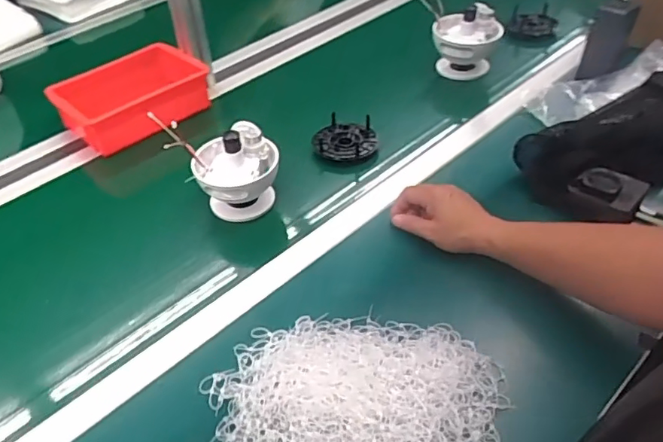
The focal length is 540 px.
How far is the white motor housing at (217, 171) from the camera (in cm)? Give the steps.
Endpoints: (150, 112), (233, 222)
Physical span ≈ 19.6 cm
Span in the image = √((233 − 150)² + (222 − 112)²) = 138 px
Distance from the camera = focal length × physical span / span in the image = 540 × 19.6 / 138 = 76.7 cm
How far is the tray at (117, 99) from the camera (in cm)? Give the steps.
Endpoints: (66, 126), (209, 68)
Physical span ≈ 27.5 cm
Span in the image = √((209 − 66)² + (126 − 68)²) = 154 px
Distance from the camera = focal length × physical span / span in the image = 540 × 27.5 / 154 = 96.4 cm
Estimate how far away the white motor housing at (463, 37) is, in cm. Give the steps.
Endpoints: (474, 3), (474, 80)
Physical span ≈ 14.2 cm
Span in the image = 80 − 3 = 77 px
Distance from the camera = focal length × physical span / span in the image = 540 × 14.2 / 77 = 99.6 cm
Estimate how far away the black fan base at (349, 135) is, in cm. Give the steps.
Endpoints: (311, 140), (378, 141)
Physical span ≈ 10.7 cm
Span in the image = √((378 − 311)² + (141 − 140)²) = 67 px
Distance from the camera = focal length × physical span / span in the image = 540 × 10.7 / 67 = 86.2 cm
